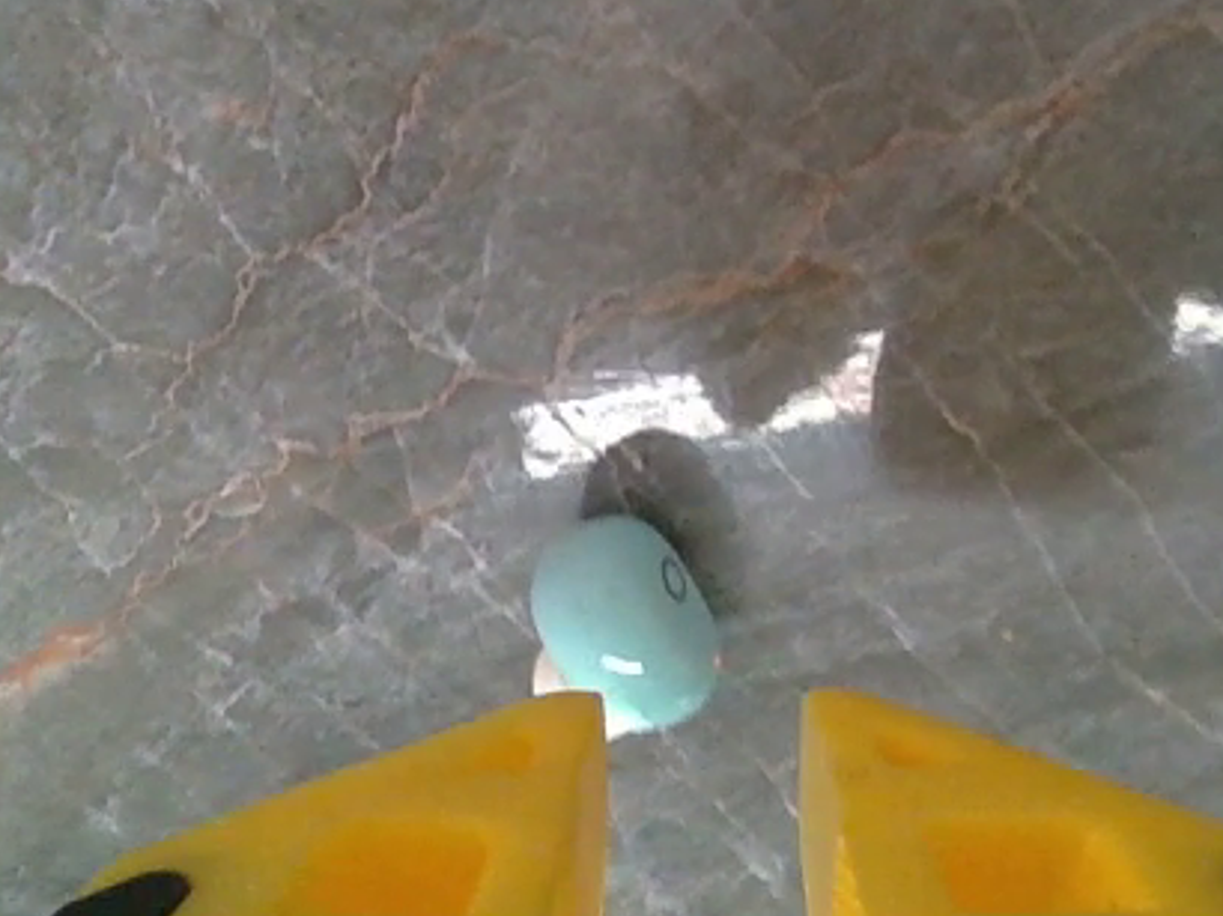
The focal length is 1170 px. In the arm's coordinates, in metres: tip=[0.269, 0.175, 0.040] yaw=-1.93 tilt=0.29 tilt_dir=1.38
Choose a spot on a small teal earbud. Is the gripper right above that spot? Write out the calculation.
Small teal earbud: pixel (618, 613)
Where the gripper would land: (776, 551)
Offset right in the picture ~ -0.012 m
Offset up in the picture ~ -0.001 m
Picture right, in the arm's axes = (cos(yaw), sin(yaw)) = (cos(-1.93), sin(-1.93)) = (-0.352, -0.936)
Picture up, in the arm's axes = (-sin(yaw), cos(yaw)) = (0.936, -0.352)
Move = offset right * picture right + offset up * picture up = -0.012 * (-0.352, -0.936) + (-0.001) * (0.936, -0.352) = (0.003, 0.012) m
Goal = tip + move = (0.269, 0.175) + (0.003, 0.012) = (0.272, 0.187) m
Length of the move = sqrt(0.003**2 + 0.012**2) = 0.012 m
Lined up (within 0.02 m)? 0.012 < 0.02, so yes
